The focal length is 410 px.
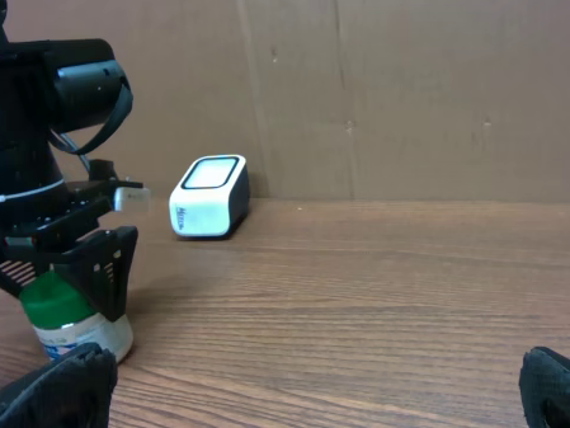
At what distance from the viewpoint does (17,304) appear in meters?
0.519

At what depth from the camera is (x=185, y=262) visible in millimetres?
548

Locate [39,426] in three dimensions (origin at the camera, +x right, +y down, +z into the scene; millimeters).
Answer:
(-41, 35, 72)

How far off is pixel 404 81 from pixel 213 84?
296 mm

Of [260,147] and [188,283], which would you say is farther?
[260,147]

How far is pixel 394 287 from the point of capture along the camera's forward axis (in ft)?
1.391

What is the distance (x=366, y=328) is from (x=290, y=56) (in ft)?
1.320

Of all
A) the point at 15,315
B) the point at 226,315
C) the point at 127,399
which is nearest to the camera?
the point at 127,399

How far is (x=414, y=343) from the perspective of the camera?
346 millimetres

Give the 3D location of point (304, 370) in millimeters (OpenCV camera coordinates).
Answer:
(17, 130, 342)

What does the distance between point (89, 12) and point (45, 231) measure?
534 millimetres

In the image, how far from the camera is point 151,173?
793mm

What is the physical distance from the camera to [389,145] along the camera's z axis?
590mm

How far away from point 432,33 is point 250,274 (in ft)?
1.243

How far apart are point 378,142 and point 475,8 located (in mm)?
209

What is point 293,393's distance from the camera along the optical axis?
0.323 metres

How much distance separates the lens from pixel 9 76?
30.3 centimetres

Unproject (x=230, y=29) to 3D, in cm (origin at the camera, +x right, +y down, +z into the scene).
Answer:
(-7.8, -27.0, 61.3)

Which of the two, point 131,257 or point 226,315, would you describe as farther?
point 226,315

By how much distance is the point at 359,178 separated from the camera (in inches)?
24.74

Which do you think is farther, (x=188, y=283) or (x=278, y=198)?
(x=278, y=198)

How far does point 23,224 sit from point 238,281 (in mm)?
226

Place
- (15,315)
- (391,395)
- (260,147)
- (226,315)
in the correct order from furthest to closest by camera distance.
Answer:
(260,147)
(15,315)
(226,315)
(391,395)
